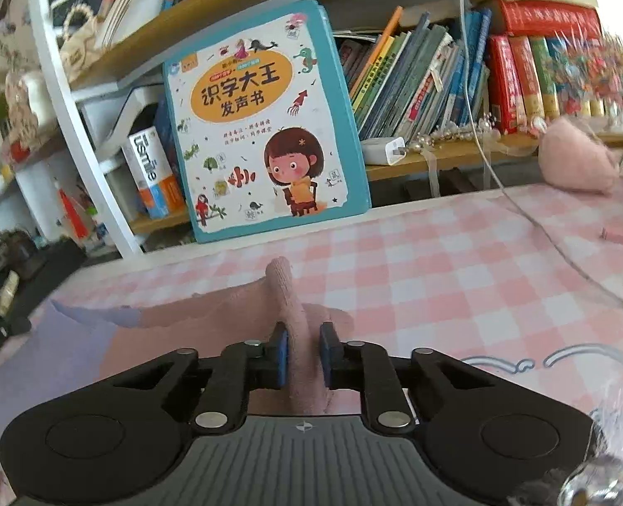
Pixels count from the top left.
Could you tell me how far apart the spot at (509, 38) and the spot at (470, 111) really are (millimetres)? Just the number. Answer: 168
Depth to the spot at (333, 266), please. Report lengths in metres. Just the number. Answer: 0.281
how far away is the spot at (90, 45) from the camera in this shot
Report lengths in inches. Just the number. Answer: 12.2
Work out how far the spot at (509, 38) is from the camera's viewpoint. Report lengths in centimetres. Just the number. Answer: 31.7
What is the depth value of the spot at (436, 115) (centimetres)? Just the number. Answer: 37.0
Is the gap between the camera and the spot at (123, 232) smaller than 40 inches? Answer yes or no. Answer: Yes.
